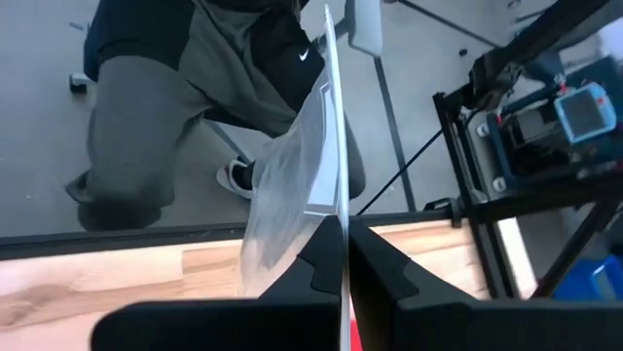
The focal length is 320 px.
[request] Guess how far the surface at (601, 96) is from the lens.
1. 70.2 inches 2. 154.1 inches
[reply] 1.
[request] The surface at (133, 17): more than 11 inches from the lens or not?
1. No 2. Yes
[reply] 2.
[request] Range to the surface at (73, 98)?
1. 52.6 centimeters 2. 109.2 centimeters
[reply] 2.
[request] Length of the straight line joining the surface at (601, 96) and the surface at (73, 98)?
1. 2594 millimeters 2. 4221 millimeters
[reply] 1.
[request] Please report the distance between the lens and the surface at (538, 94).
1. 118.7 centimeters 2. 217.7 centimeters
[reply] 2.
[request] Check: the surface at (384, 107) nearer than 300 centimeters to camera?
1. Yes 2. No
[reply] 1.
